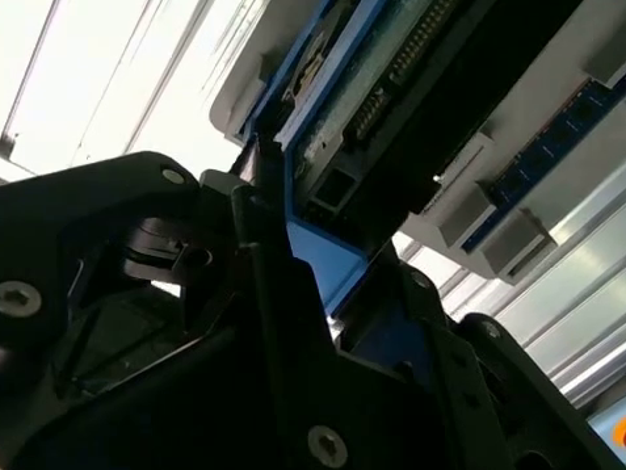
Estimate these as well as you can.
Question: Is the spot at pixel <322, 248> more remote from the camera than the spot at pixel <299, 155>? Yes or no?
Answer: No.

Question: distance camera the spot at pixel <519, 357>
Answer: 11.6 cm.

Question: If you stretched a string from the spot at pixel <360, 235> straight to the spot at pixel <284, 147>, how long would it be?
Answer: 4.0 cm.

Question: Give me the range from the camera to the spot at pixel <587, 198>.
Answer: 32.1 cm.

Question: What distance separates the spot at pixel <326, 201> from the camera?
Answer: 12.4 cm.

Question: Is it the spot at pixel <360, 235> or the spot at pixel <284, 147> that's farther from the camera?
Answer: The spot at pixel <284, 147>.

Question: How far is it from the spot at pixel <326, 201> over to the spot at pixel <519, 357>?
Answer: 5.4 cm.

